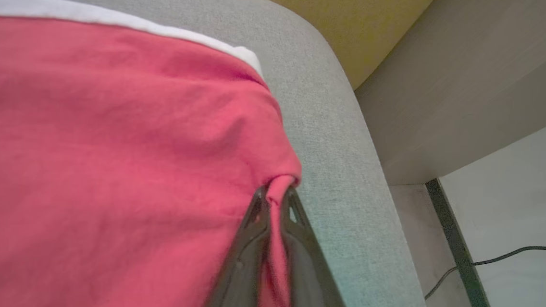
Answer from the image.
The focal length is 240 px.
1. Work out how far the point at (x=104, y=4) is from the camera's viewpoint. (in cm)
Estimated at 19.8 cm.
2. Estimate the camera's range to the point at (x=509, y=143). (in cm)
I'd say 48.2 cm.
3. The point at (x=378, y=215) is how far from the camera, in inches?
Maybe 7.1 in.
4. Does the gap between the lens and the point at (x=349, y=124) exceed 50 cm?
No
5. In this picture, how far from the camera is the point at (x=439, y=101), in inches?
Close to 16.7 in.
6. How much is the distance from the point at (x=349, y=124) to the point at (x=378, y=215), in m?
Approximately 0.088 m.
